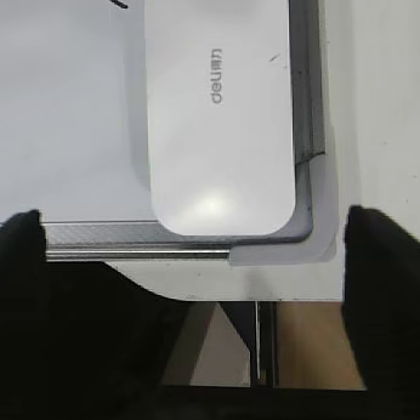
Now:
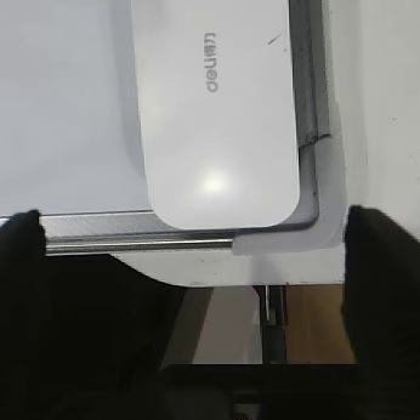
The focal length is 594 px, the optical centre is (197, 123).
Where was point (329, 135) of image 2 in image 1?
[324, 153]
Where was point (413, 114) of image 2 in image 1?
[403, 139]
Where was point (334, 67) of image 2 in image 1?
[330, 92]
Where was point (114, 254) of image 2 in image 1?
[113, 262]
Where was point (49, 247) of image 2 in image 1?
[50, 252]
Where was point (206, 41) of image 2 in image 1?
[213, 56]
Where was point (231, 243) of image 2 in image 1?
[227, 254]
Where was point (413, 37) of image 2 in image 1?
[403, 67]
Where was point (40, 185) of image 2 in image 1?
[47, 193]
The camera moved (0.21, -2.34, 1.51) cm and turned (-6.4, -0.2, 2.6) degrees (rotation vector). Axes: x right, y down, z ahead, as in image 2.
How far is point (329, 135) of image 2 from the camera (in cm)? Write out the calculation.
Match in image 1: (324, 153)
Lens distortion: small
Corrected for the turn = (324, 153) rotated by (6.4, 0.2, -2.6) degrees = (326, 81)
Shift in y = 81 − 135 = -54 px
Pixels from centre = 81 − 123 = -42 px
Depth = (focal length × move down − pixels from centre × move ahead) / shift = (594 × (-2.34) − (-42) × 1.51) / (-54) = (-1389.96 − (-63.42)) / (-54) = -1326.54 / (-54) = 24.6 cm
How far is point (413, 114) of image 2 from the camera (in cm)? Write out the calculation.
Match in image 1: (403, 139)
Lens distortion: small
Corrected for the turn = (403, 139) rotated by (6.4, 0.2, -2.6) degrees = (405, 63)
Shift in y = 63 − 114 = -51 px
Pixels from centre = 63 − 123 = -60 px
Depth = (focal length × move down − pixels from centre × move ahead) / shift = (594 × (-2.34) − (-60) × 1.51) / (-51) = (-1389.96 − (-90.6)) / (-51) = -1299.36 / (-51) = 25.5 cm
